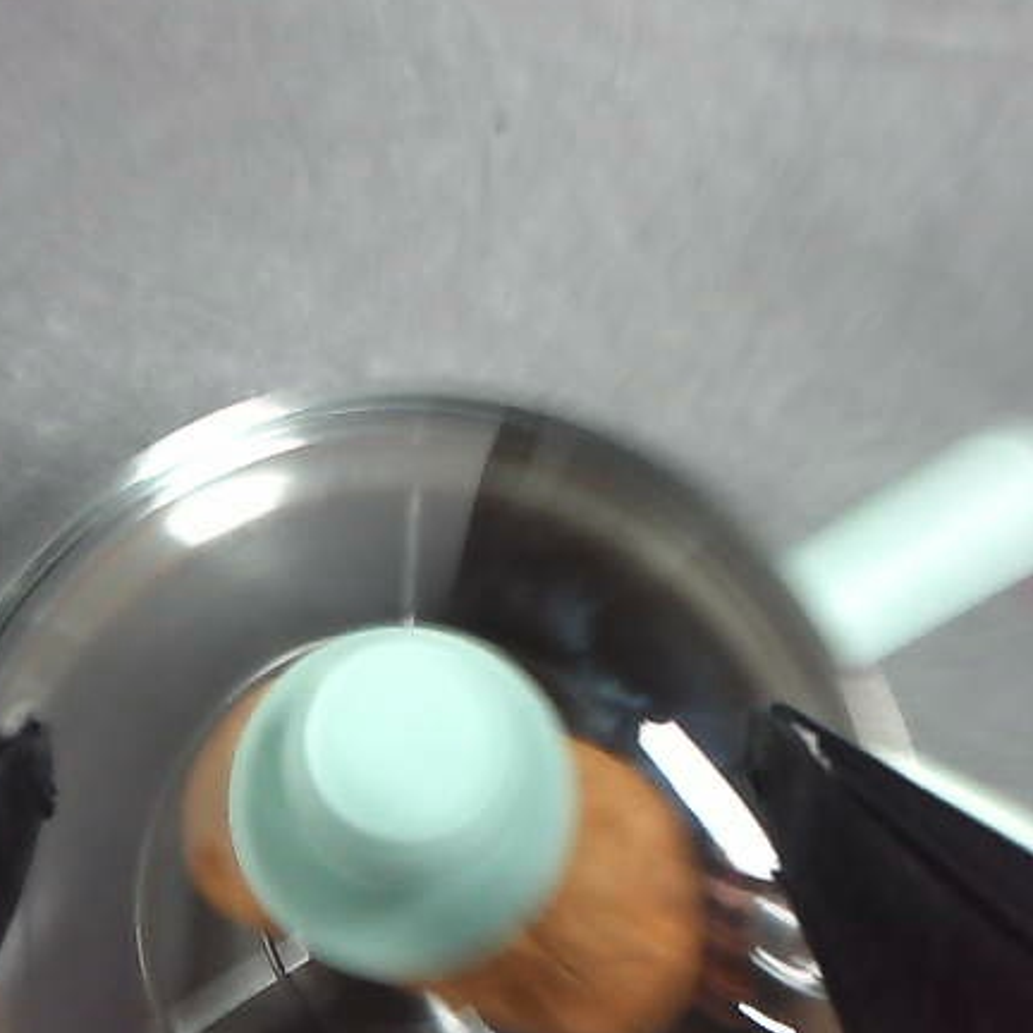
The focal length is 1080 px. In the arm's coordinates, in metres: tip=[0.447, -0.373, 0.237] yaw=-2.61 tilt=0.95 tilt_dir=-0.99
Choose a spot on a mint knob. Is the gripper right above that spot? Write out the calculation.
Mint knob: at (405, 797)
Where the gripper would land: (418, 782)
Gap right in the picture ≈ -0.002 m
Gap up in the picture ≈ -0.001 m
Picture right, in the arm's axes = (cos(yaw), sin(yaw)) = (cos(-2.61), sin(-2.61)) = (-0.862, -0.507)
Picture up, in the arm's axes = (-sin(yaw), cos(yaw)) = (0.507, -0.862)
Move = gap right × picture right + gap up × picture up = -0.002 × (-0.862, -0.507) + (-0.001) × (0.507, -0.862) = (0.001, 0.002) m
Goal = tip + move = (0.447, -0.373) + (0.001, 0.002) = (0.448, -0.371) m
Length of the move = √(0.001² + 0.002²) = 0.002 m
Lined up (within 0.02 m)? 0.002 < 0.02, so yes
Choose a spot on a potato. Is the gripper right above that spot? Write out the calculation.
Potato: at (577, 917)
Where the gripper would land: (418, 782)
Gap right in the picture ≈ 0.022 m
Gap up in the picture ≈ -0.005 m
Picture right, in the arm's axes = (cos(yaw), sin(yaw)) = (cos(-2.61), sin(-2.61)) = (-0.862, -0.507)
Picture up, in the arm's axes = (-sin(yaw), cos(yaw)) = (0.507, -0.862)
Move = gap right × picture right + gap up × picture up = 0.022 × (-0.862, -0.507) + (-0.005) × (0.507, -0.862) = (-0.021, -0.007) m
Goal = tip + move = (0.447, -0.373) + (-0.021, -0.007) = (0.426, -0.380) m
Length of the move = √((-0.021)² + (-0.007)²) = 0.022 m
Lined up (within 0.02 m)? 0.022 ≥ 0.02, so no
